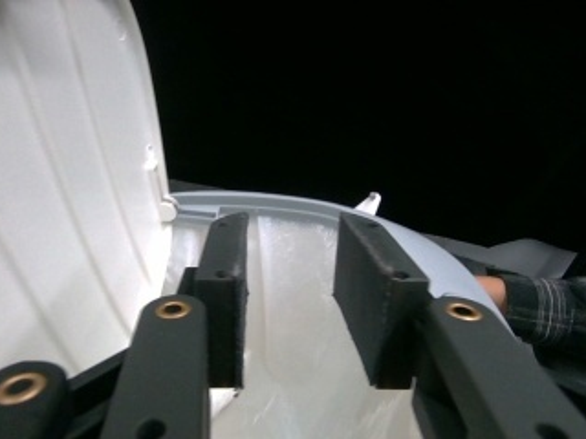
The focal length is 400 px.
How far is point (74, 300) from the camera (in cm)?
13.4
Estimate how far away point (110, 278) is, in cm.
16.1
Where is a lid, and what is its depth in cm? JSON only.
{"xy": [22, 209], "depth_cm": 11.0}
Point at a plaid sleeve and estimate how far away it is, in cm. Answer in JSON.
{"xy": [577, 315], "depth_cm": 38.7}
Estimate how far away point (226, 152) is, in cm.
139.4
